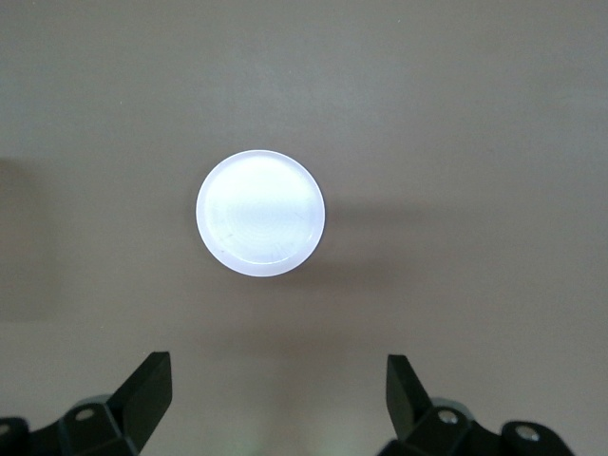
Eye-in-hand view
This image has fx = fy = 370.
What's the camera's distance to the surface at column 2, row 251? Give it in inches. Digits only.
22.0
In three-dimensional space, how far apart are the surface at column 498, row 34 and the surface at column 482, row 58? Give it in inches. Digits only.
1.4
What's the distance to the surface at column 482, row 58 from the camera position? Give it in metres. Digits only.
0.496
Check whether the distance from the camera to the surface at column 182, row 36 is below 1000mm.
Yep.
